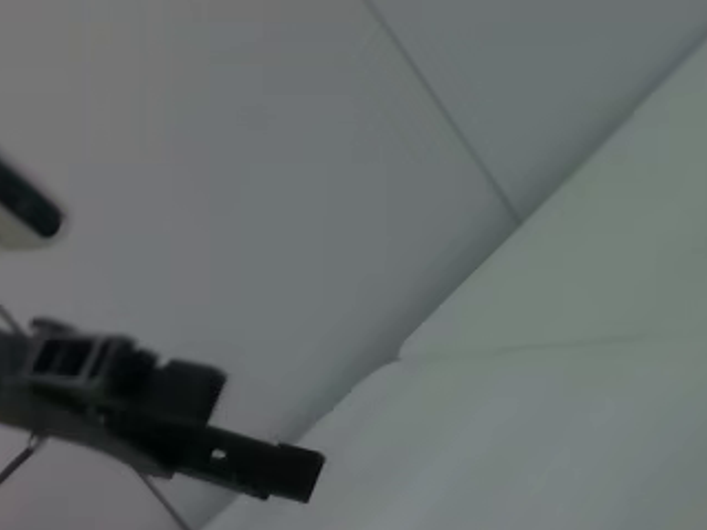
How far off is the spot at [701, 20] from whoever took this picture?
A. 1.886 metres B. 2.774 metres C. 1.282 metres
C. 1.282 metres
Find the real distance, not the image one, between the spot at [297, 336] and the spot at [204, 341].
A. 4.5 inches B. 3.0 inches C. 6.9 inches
B. 3.0 inches
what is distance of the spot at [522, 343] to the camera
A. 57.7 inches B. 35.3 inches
B. 35.3 inches
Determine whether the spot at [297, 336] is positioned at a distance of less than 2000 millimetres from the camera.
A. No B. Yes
B. Yes
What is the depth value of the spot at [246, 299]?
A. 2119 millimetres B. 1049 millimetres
B. 1049 millimetres
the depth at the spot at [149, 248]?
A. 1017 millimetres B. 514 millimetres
A. 1017 millimetres
